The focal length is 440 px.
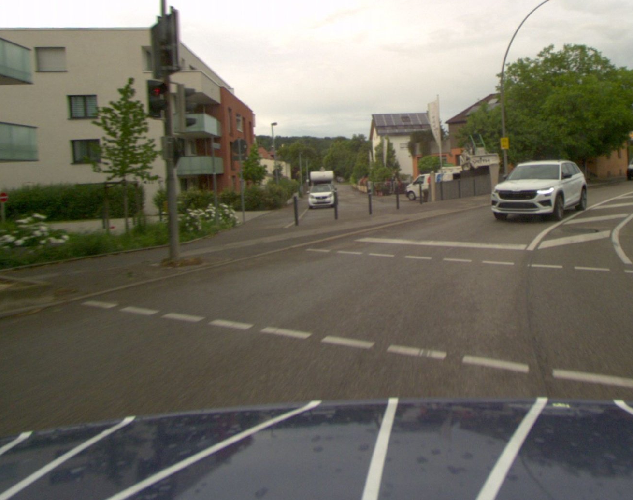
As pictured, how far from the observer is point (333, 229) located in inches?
480

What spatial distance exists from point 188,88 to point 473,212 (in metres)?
22.3

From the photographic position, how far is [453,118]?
1670 inches

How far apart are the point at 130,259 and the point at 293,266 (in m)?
3.73

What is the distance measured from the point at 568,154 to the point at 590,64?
30.8 feet

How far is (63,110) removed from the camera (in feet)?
99.3

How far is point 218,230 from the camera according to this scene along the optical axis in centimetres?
1306

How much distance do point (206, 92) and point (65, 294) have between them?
26.0m

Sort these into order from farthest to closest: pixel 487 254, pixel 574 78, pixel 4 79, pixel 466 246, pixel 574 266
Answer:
1. pixel 574 78
2. pixel 4 79
3. pixel 466 246
4. pixel 487 254
5. pixel 574 266

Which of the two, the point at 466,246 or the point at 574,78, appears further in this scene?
the point at 574,78

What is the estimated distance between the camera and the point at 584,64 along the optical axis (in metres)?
27.7

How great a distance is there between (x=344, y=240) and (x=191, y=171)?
75.8ft

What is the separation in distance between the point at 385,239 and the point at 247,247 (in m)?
3.18

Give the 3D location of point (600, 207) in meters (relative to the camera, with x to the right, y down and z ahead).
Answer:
(10.22, -1.41, 14.20)

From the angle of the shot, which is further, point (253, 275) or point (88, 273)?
point (88, 273)

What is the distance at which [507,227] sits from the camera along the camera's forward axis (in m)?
11.3

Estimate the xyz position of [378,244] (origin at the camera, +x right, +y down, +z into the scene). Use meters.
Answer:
(1.46, -0.13, 9.82)

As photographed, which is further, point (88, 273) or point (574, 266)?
point (88, 273)

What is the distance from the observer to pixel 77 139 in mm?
30602

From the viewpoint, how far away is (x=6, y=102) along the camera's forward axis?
99.4 feet

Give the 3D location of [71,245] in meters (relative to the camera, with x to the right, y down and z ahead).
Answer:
(-4.71, -0.18, 9.88)

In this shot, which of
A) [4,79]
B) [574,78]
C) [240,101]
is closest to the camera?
[4,79]

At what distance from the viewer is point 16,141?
56.0 feet
